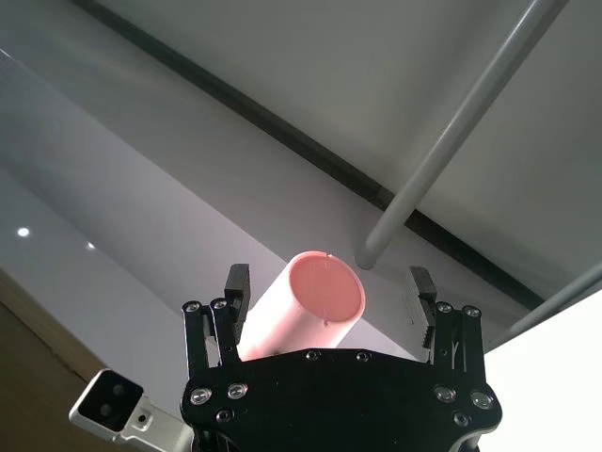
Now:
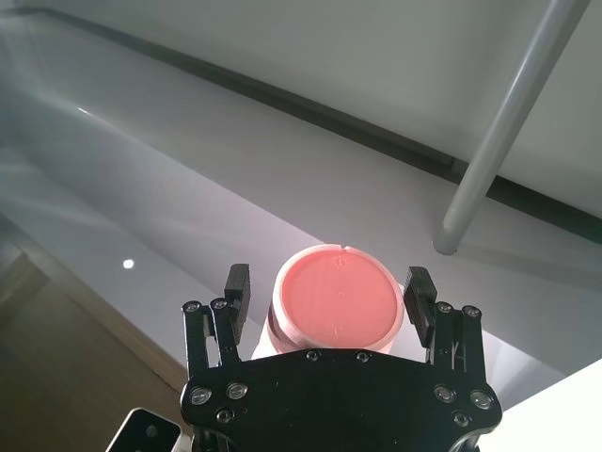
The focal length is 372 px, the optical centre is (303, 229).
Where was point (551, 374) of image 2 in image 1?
hidden
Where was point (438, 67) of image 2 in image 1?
[382, 107]
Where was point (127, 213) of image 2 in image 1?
[47, 179]
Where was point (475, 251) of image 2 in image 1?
[388, 270]
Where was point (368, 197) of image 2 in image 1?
[304, 207]
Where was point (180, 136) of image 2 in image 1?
[127, 113]
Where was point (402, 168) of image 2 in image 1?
[336, 186]
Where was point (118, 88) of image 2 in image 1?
[62, 47]
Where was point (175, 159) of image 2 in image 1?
[120, 136]
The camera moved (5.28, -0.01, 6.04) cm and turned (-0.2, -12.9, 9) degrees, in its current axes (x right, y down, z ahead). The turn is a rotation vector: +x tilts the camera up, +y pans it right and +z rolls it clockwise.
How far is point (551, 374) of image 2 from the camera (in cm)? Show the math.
In image 1: hidden, so can't triangulate
Depth ≈ 59.4 cm
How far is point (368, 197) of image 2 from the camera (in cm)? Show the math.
In image 1: (304, 207)
Lens distortion: small
Without the rotation = (304, 207) rotated by (0.2, 12.9, -9) degrees = (385, 199)
Parallax in x = 385 − 368 = 17 px
Pixels from centre = 385 − 303 = 82 px
Depth = (focal length × move right − pixels from centre × move ahead) ÷ parallax = (372 × 5.28 − 82 × 6.04) ÷ 17 = (1964.16 − 495.28) ÷ 17 = 1468.88 ÷ 17 = 86.4 cm
